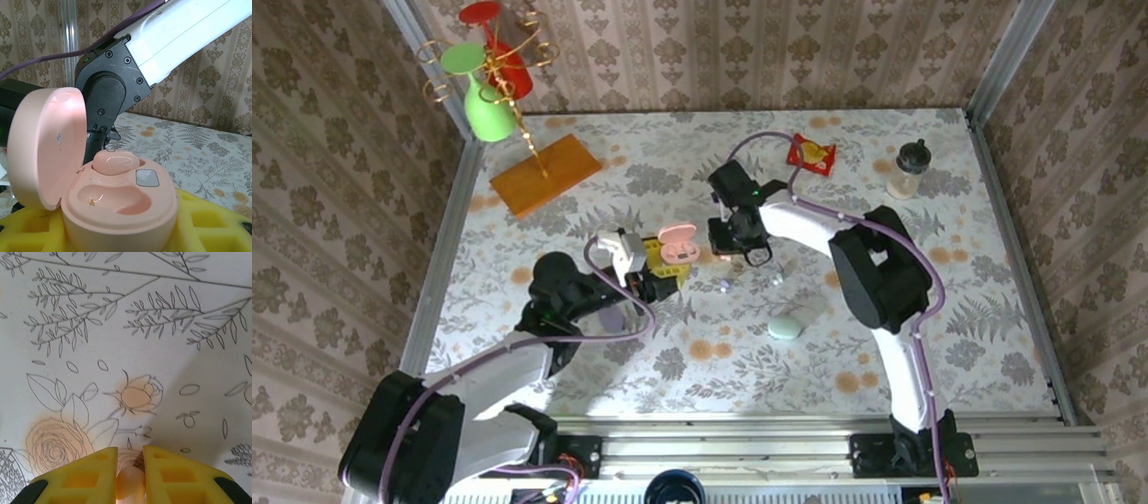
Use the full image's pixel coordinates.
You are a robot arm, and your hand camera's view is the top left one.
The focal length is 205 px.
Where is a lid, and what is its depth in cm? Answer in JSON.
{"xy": [45, 147], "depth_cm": 6.5}
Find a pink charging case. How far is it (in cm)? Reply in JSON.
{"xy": [121, 205], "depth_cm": 6.8}
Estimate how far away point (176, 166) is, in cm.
48.4
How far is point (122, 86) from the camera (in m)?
0.181
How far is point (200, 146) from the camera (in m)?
0.572
